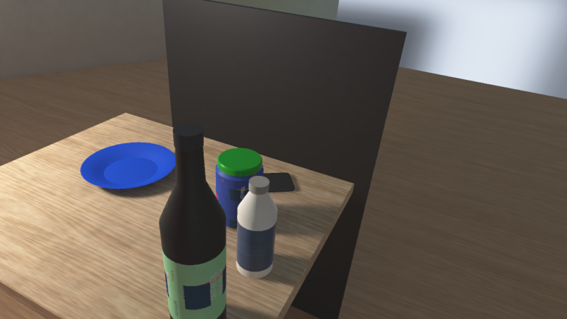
Operator: At what distance from the camera does the spot at 12,318 appear in centimeters? Leave out the unit.
Robot: 134.1
Operator: The bottle at pixel 256,230 is it farther from camera than the jar at pixel 235,179?
Robot: Nope
Operator: Hey, which is nearer the camera, the spot at 233,192 or the spot at 281,45?
Robot: spot at 233,192
